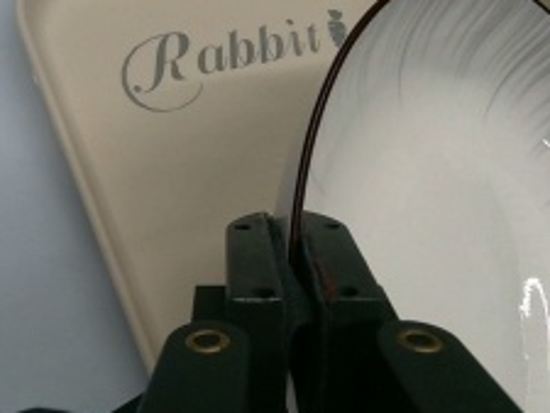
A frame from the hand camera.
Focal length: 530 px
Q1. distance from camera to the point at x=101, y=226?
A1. roughly 15.5 cm

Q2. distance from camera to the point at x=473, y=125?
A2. roughly 19.1 cm

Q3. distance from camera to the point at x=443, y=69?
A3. roughly 18.0 cm

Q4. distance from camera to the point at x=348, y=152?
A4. roughly 16.7 cm

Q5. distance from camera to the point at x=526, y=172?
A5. roughly 20.0 cm

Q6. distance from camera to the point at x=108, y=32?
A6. roughly 19.2 cm

